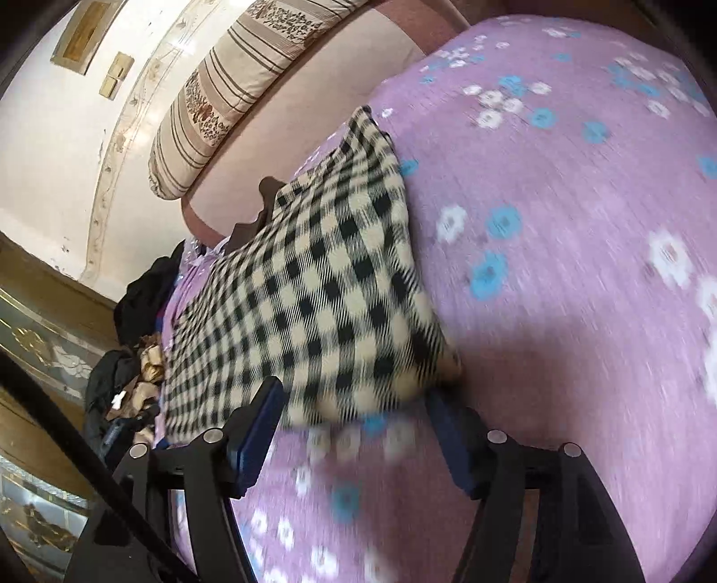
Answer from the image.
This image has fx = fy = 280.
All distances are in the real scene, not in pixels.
Question: How distant is the spot at pixel [481, 406] from the spot at pixel [508, 350]? Reply in plain English.
Answer: As the crow flies, the spot at pixel [508, 350] to the spot at pixel [481, 406] is 2.5 cm.

Question: Does this frame include the cloth? Yes or no?
Answer: yes

